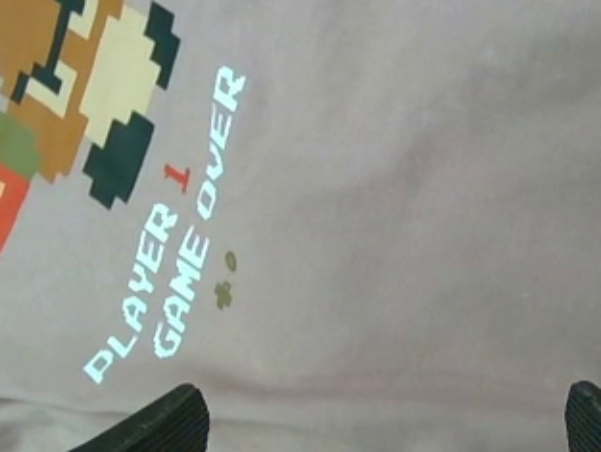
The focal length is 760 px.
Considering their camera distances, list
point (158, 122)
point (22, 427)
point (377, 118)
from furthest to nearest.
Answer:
point (22, 427), point (158, 122), point (377, 118)

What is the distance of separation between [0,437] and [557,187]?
0.934 ft

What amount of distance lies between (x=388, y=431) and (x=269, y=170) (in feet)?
0.328

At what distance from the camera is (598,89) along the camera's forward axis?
0.677 ft

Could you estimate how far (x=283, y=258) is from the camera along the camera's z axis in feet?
0.885

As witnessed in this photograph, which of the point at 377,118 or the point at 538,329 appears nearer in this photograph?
the point at 538,329

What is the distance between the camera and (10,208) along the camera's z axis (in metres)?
0.357

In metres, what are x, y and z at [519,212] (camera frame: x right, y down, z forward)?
(0.065, -0.004, 0.219)

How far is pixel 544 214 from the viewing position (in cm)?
21.5

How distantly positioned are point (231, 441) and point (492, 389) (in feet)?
0.354

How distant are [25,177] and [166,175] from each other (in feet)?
0.273

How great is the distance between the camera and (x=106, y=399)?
31.9 centimetres

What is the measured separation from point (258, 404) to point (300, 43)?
0.128 m

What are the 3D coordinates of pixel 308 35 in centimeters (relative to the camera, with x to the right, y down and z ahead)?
(0.4, -6.4, 26.4)

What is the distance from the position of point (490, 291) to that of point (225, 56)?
0.429 feet

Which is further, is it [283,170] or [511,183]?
[283,170]

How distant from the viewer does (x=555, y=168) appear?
213mm

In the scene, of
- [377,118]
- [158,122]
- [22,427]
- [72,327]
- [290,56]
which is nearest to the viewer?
[377,118]

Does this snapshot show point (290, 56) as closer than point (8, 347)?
Yes

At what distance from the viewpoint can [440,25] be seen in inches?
9.26

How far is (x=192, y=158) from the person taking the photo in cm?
29.5

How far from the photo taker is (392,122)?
245 mm

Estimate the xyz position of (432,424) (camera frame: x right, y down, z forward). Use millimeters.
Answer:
(42, 63, 234)
